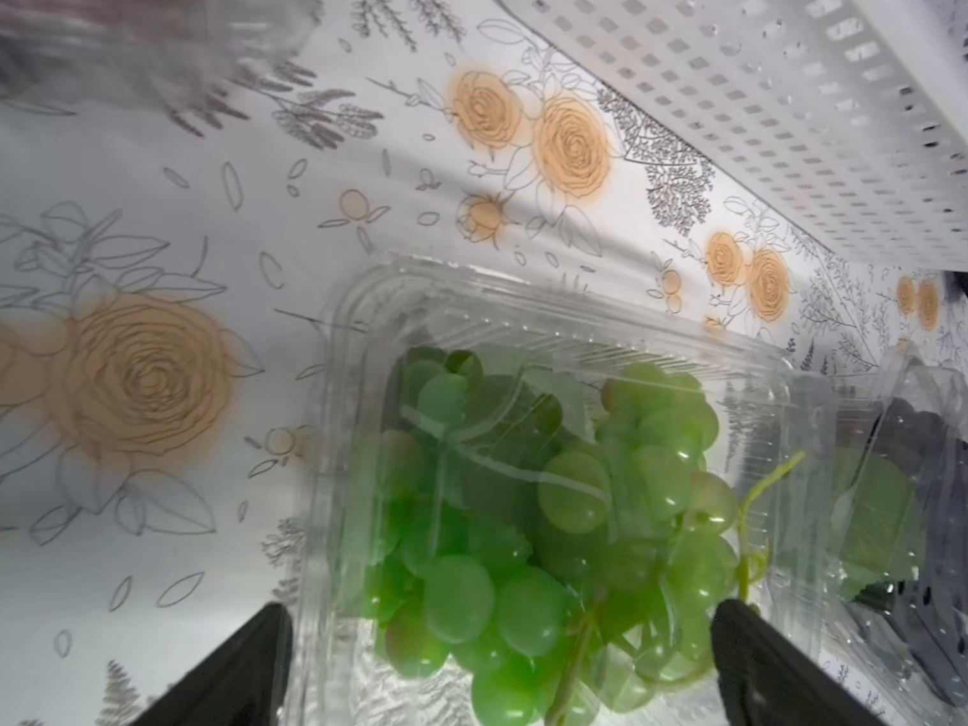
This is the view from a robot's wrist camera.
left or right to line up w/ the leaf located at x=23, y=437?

left

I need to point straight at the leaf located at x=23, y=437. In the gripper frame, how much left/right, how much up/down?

11.9cm to the left, 2.6cm up

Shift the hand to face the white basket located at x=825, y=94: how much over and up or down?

10.8cm to the right, 10.1cm up

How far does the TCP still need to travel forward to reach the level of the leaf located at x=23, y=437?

2.8cm

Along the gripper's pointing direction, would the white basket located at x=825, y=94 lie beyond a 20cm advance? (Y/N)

N

